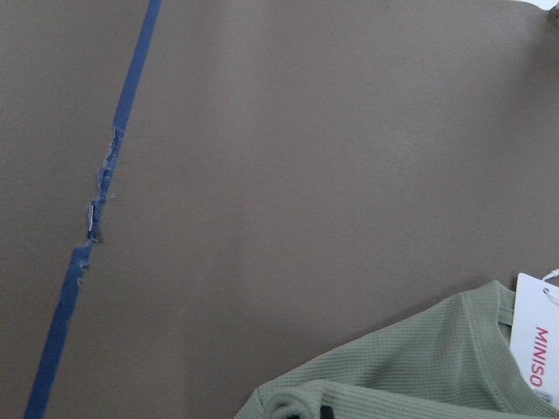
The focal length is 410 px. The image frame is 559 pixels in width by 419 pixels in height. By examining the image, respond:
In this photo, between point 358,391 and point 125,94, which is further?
point 125,94

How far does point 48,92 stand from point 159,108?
79mm

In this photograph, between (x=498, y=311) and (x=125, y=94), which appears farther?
(x=125, y=94)

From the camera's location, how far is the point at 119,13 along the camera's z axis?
328 mm

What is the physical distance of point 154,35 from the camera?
0.323 metres

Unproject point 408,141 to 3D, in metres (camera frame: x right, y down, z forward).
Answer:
(0.098, -0.054, 0.311)

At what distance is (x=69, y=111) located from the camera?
0.287 m

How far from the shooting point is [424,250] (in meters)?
0.276

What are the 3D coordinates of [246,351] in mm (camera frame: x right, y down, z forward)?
(-19, 81, 237)

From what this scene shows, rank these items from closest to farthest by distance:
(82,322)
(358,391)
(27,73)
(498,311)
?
(358,391)
(82,322)
(498,311)
(27,73)

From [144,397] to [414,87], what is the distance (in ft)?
0.974

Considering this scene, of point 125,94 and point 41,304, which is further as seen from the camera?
point 125,94

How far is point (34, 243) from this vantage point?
247 millimetres

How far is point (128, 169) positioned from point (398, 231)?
0.619 feet

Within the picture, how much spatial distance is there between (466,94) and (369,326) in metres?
0.214

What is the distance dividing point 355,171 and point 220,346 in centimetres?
15.2

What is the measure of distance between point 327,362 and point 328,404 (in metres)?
0.054

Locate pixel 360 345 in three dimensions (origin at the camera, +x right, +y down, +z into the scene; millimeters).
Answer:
(48, 80, 245)

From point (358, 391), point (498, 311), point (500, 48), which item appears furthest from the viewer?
point (500, 48)

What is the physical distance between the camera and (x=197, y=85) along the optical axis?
0.308 meters

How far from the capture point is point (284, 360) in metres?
0.237

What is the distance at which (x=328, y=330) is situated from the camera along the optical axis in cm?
24.7

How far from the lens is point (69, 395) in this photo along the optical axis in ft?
0.711
